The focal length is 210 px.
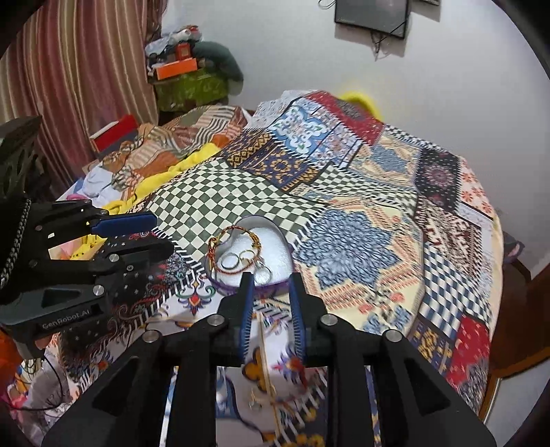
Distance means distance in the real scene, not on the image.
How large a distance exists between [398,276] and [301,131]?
0.398m

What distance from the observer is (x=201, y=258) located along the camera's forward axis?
26.9 centimetres

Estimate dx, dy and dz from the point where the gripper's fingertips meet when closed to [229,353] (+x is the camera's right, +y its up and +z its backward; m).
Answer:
(-0.014, -0.006, 0.067)

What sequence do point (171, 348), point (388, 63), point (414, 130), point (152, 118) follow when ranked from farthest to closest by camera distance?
point (152, 118) > point (414, 130) > point (388, 63) > point (171, 348)

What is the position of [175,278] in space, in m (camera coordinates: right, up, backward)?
(-0.118, -0.065, -0.246)

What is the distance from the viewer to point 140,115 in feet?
4.406

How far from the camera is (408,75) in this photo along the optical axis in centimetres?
74.8

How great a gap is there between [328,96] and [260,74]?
1006 mm

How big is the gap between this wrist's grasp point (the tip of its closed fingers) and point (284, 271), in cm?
9.6

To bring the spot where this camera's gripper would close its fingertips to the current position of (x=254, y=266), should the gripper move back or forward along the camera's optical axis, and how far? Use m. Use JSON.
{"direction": "forward", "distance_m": 0.103}

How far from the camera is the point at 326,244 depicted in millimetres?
260

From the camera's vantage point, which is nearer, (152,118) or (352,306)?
(352,306)

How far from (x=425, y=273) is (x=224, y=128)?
0.922 meters

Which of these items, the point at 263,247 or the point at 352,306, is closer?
the point at 352,306

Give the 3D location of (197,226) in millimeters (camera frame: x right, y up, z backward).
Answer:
(-102, 1, -295)

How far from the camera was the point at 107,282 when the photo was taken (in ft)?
0.312

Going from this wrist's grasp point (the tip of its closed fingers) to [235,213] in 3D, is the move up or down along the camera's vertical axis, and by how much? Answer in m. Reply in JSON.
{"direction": "up", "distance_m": 0.056}

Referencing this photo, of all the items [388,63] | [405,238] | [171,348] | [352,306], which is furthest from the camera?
[388,63]

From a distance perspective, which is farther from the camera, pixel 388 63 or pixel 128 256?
pixel 388 63

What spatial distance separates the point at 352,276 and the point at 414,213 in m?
0.199

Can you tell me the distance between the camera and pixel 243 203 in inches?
12.70

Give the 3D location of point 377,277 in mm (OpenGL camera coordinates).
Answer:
(124, -56, -213)

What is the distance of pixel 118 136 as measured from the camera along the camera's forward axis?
2.838ft

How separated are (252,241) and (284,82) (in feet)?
4.623

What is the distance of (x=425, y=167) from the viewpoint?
477mm

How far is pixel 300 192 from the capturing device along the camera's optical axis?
37.4cm

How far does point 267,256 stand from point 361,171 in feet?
1.111
